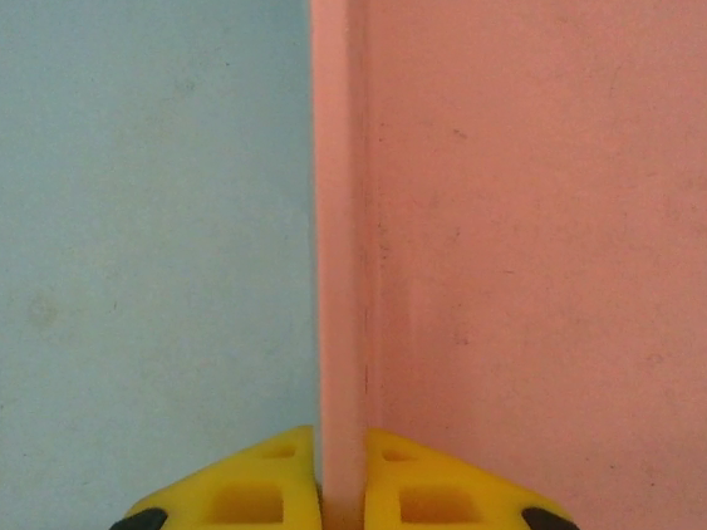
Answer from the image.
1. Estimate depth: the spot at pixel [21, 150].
0.156 m, roughly.
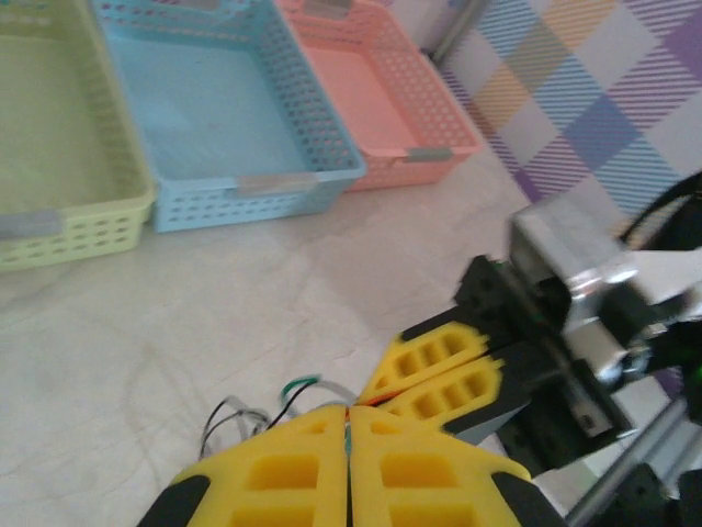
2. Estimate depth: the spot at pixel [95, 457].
0.291 m, roughly.
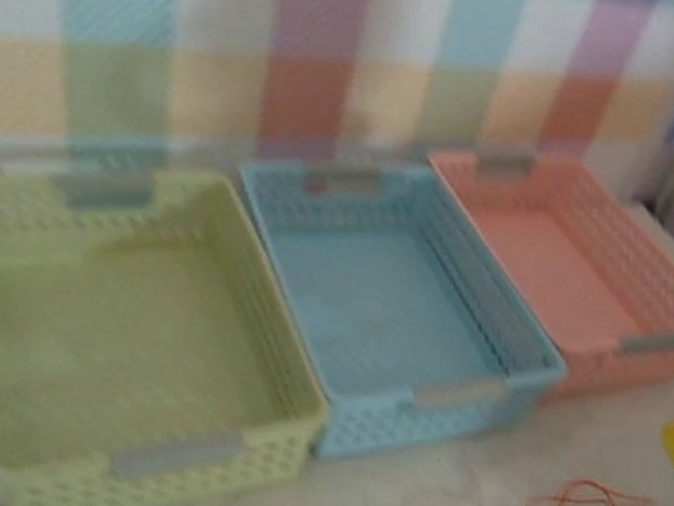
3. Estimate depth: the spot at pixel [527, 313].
0.620 m, roughly.
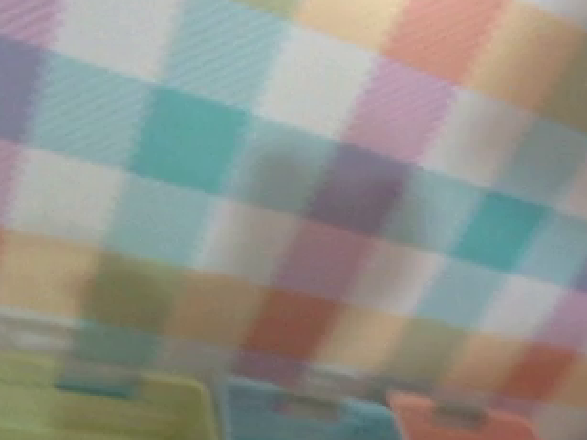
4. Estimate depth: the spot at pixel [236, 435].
0.787 m, roughly.
